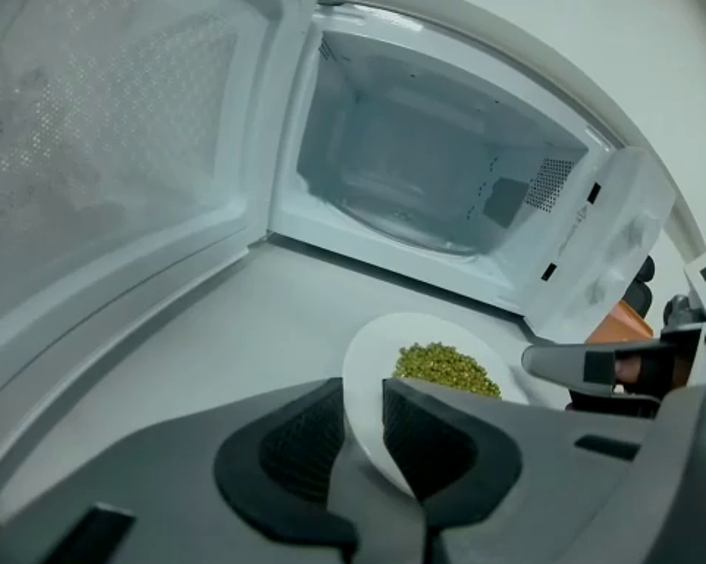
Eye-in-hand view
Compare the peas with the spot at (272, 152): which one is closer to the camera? the peas
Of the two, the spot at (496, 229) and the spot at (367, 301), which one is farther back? the spot at (496, 229)
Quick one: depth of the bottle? not visible
